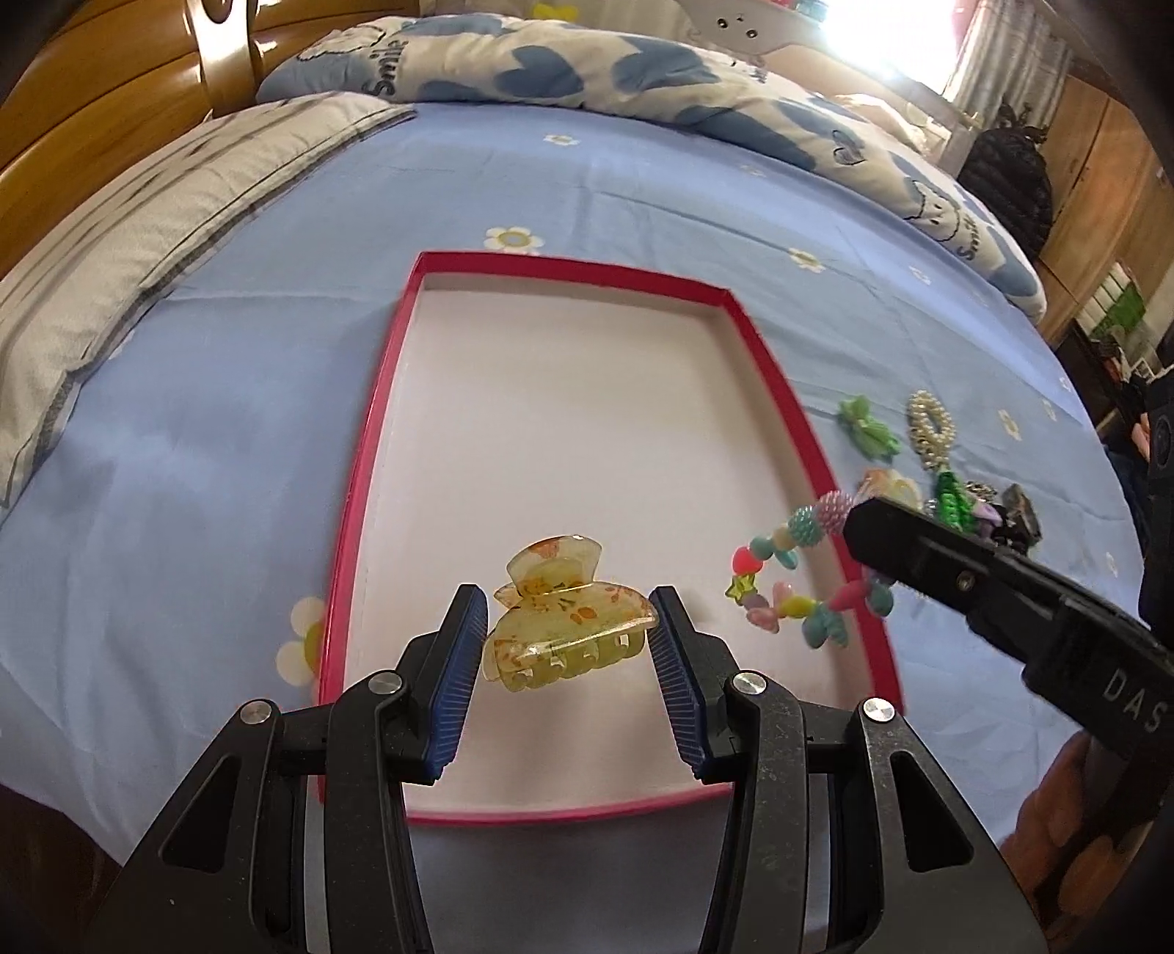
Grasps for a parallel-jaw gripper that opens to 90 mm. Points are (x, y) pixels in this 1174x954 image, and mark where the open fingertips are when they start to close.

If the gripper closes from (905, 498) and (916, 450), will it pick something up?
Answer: No

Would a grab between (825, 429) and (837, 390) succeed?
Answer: No

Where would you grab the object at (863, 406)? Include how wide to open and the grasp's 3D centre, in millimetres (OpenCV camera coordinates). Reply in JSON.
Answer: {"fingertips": [[861, 462], [875, 417]], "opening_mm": 63, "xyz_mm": [203, -31, 255]}

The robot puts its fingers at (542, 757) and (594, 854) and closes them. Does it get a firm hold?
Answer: Yes

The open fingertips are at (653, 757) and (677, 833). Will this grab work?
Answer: Yes

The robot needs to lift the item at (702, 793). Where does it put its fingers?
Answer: [[566, 771], [571, 843]]

